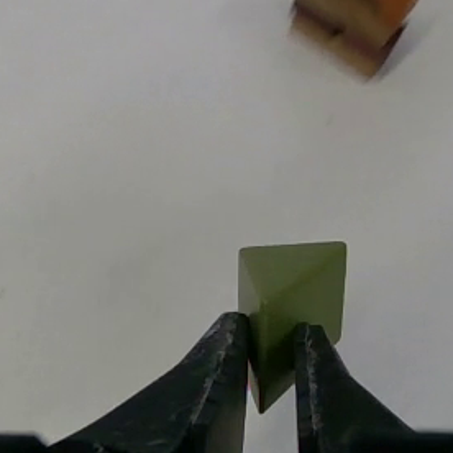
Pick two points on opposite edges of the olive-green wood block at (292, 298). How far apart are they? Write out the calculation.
True span ~ 3.3 cm
Edges: (292, 245), (292, 383)
Span in pixels = 383 - 245 = 138 px
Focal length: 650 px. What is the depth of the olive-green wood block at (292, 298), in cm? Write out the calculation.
Distance = focal length * true span / span in pixels = 650 * 3.3 / 138 = 15.5 cm
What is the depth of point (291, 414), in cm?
30.5
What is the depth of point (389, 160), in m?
0.38
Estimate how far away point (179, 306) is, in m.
0.32
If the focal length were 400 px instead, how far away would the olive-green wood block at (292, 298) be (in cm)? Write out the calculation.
Distance = focal length * true span / span in pixels = 400 * 3.3 / 138 = 9.6 cm
